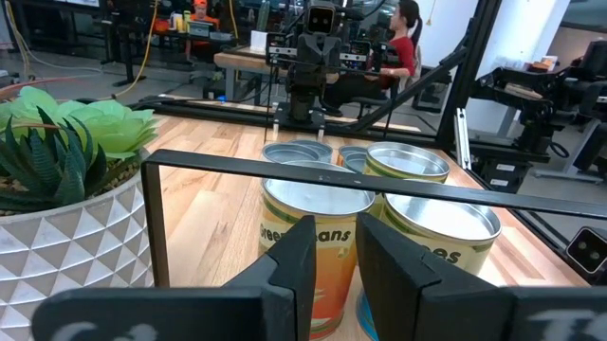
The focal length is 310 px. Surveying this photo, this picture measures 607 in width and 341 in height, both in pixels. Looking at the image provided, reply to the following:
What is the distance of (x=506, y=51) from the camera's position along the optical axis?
3.794 metres

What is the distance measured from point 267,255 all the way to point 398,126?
863 mm

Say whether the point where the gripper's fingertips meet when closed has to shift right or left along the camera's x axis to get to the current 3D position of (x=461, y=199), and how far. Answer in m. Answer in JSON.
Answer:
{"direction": "right", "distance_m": 0.050}

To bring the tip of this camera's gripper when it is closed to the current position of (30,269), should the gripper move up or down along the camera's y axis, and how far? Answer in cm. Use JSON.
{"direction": "down", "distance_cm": 3.4}

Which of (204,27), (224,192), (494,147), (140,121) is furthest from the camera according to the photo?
(204,27)

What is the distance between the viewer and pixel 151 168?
0.397 feet

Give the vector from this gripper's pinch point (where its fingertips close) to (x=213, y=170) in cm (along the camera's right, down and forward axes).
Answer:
(-4.4, -2.0, 0.2)

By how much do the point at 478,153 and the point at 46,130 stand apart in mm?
856

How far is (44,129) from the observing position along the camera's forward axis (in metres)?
0.170

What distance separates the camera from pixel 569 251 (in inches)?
15.60

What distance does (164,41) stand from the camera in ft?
12.352

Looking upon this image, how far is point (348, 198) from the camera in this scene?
0.594 ft

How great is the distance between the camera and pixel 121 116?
0.237m

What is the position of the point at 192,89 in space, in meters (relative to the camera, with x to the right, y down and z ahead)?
(-1.295, -0.952, 3.468)

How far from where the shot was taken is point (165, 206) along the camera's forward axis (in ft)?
1.285

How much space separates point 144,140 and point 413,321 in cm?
22.8

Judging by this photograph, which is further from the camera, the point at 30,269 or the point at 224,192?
the point at 224,192

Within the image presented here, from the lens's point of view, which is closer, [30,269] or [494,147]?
[30,269]

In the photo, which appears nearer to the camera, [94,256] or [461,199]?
[461,199]

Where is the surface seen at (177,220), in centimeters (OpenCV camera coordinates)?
(-15.5, 5.7, 36.9)

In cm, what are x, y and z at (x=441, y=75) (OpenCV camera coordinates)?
(33.0, -24.0, 74.6)

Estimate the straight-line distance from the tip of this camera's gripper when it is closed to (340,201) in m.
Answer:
0.066

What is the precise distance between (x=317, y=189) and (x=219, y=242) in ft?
0.662

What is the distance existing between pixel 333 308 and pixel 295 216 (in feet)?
0.259

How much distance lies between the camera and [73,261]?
17.8cm

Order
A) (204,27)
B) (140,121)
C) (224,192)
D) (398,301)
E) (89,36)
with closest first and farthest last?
(398,301) < (140,121) < (224,192) < (204,27) < (89,36)
